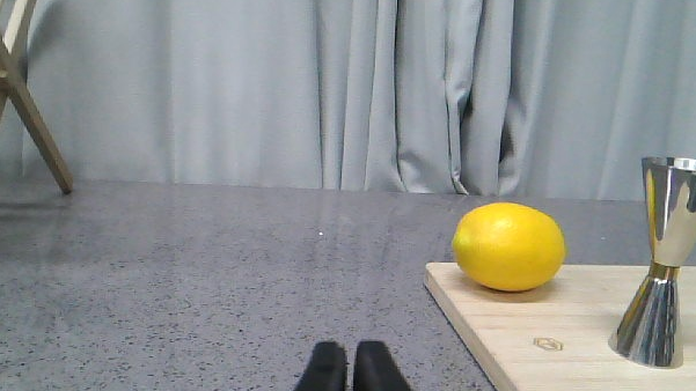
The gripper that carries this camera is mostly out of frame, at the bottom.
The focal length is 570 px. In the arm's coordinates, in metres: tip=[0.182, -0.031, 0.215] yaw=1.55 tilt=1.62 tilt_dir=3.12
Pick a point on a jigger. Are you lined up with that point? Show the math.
Jigger: at (681, 185)
Spot straight below the gripper: below the picture
Error right in the picture ≈ 0.179 m
Error up in the picture ≈ 0.195 m
Picture right, in the arm's axes = (cos(yaw), sin(yaw)) = (cos(1.55), sin(1.55)) = (0.021, 1.000)
Picture up, in the arm's axes = (-sin(yaw), cos(yaw)) = (-1.000, 0.021)
Move = error right * picture right + error up * picture up = 0.179 * (0.021, 1.000) + 0.195 * (-1.000, 0.021) = (-0.191, 0.183) m
New position = tip + move = (0.182, -0.031) + (-0.191, 0.183) = (-0.009, 0.152) m
Length of the move = sqrt((-0.191)^2 + 0.183^2) = 0.265 m
Lined up (within 0.02 m)? 0.265 >= 0.02, so no
